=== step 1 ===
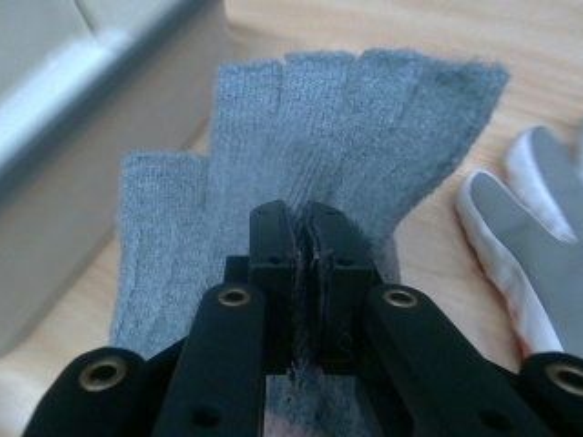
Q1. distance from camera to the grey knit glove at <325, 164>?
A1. 13.3cm

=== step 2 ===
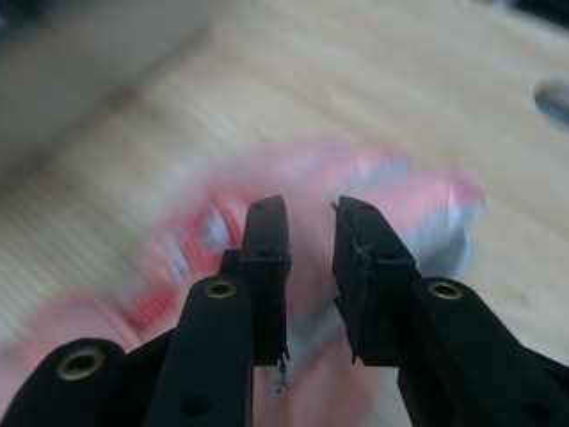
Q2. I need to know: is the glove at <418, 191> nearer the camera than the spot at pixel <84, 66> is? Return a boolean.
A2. true

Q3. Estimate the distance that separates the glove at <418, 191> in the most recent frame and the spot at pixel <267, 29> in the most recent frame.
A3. 24.7cm

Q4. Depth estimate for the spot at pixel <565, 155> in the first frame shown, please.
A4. 20.2cm

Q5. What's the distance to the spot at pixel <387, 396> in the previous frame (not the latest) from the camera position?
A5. 6.6cm

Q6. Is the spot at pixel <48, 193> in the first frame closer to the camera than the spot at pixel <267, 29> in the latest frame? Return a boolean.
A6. true

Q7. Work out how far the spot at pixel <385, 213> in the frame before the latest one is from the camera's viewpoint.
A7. 12.9cm

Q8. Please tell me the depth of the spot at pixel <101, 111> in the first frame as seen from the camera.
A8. 17.4cm

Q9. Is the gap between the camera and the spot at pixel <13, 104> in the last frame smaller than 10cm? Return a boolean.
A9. false

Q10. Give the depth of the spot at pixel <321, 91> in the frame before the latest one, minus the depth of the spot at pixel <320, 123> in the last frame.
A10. -11.6cm

